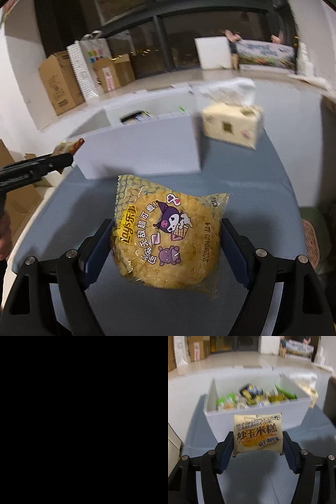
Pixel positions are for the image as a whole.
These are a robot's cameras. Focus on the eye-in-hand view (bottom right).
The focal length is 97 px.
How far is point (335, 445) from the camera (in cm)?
25.5
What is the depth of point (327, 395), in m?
0.660
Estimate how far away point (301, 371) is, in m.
0.484
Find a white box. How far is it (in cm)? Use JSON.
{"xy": [260, 409], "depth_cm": 21.1}
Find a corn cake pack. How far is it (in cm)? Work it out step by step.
Location: (258, 433)
Endpoints: (233, 436), (282, 433)
Span in pixels = sqrt((282 - 233)^2 + (436 - 433)^2) = 49 px
Physical span: about 5.7 cm
Distance = focal length * physical span / span in pixels = 97 * 5.7 / 49 = 11.3 cm
